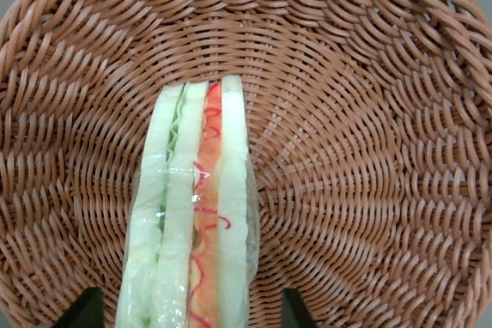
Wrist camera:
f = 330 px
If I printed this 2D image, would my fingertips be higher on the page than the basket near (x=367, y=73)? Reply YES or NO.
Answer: NO.
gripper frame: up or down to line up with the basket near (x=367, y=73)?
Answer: Move up.
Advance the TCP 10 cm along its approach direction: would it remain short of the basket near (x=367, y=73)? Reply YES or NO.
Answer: NO.
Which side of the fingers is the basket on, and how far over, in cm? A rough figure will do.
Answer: Estimate: 10 cm right.
